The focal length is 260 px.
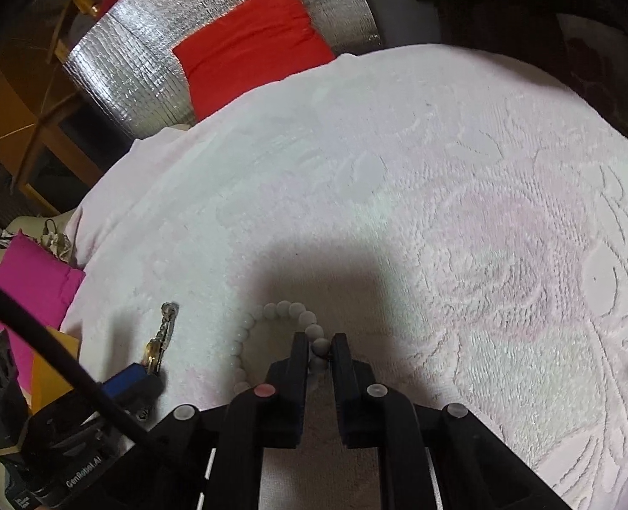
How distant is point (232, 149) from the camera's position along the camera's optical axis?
13.02 inches

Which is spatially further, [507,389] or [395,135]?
[395,135]

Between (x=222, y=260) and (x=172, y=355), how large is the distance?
88 millimetres

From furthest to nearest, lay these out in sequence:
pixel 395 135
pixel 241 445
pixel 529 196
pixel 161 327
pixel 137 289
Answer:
pixel 137 289 > pixel 395 135 > pixel 161 327 > pixel 529 196 > pixel 241 445

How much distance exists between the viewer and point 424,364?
109mm

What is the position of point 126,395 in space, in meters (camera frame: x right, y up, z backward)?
(-0.129, -0.093, -0.124)

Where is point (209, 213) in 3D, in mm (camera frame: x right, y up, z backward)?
(-108, 44, -252)

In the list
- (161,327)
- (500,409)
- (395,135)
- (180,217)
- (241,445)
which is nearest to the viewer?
(241,445)

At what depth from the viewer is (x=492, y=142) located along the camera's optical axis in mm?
164

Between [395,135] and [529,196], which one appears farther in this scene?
[395,135]

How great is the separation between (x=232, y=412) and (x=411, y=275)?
11.3 centimetres

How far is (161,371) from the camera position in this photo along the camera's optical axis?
16.9 centimetres

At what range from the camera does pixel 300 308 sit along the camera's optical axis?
149mm

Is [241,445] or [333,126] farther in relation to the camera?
[333,126]

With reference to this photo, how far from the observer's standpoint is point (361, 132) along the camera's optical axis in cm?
22.8

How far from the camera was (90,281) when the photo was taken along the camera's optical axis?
1.233 feet

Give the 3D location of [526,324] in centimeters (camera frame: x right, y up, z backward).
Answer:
(10.8, -3.3, -9.6)

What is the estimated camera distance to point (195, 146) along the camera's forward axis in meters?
0.436

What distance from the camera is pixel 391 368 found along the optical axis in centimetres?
11.4

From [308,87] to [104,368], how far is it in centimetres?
49.7

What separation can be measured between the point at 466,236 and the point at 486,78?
0.877 ft

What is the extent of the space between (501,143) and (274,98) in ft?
1.215

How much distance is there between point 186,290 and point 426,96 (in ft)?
1.024
